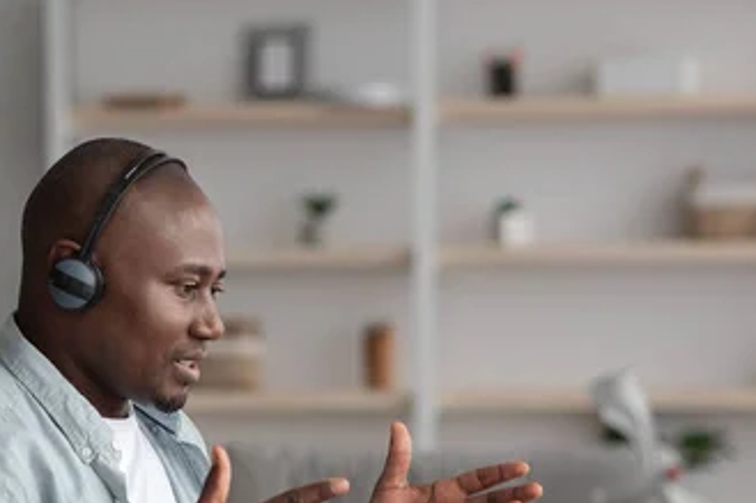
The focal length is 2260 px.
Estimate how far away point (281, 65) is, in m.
6.594
